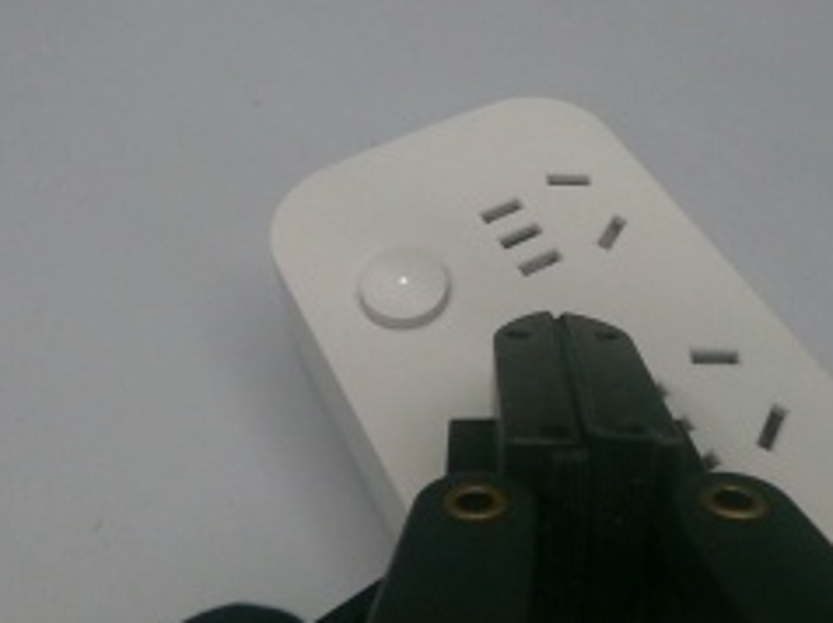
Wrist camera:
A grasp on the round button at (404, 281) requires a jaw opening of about 1.5 centimetres.
